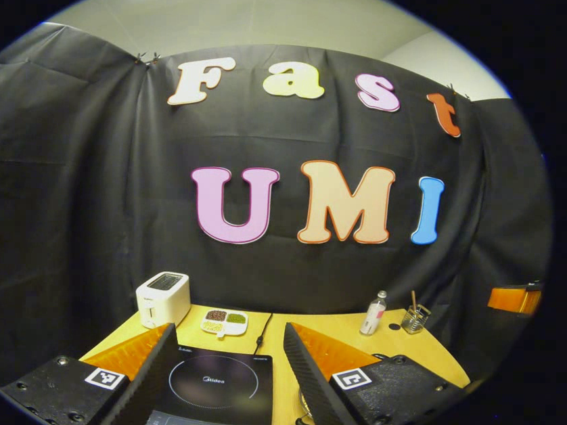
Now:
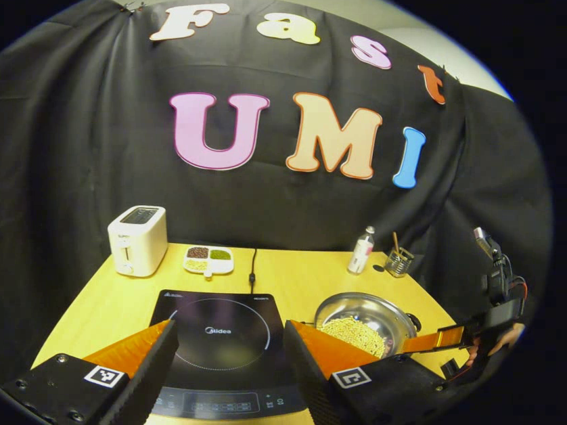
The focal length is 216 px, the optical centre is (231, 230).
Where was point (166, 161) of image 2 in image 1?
[190, 231]
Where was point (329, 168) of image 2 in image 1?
[341, 237]
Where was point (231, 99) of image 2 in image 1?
[245, 173]
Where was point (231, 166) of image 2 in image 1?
[248, 240]
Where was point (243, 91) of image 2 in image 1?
[255, 164]
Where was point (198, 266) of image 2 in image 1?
[213, 327]
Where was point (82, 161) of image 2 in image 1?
[117, 226]
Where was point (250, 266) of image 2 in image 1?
[261, 330]
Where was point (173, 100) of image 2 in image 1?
[194, 174]
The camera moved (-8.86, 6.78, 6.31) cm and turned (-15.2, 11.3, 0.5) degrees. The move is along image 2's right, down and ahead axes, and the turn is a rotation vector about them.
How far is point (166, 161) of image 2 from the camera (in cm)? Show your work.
In image 1: (190, 231)
Lens distortion: too large to triangulate
Depth by eye ≈ 66.1 cm
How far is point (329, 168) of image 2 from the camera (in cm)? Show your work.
In image 1: (341, 237)
Lens distortion: too large to triangulate
Depth by eye ≈ 63.4 cm
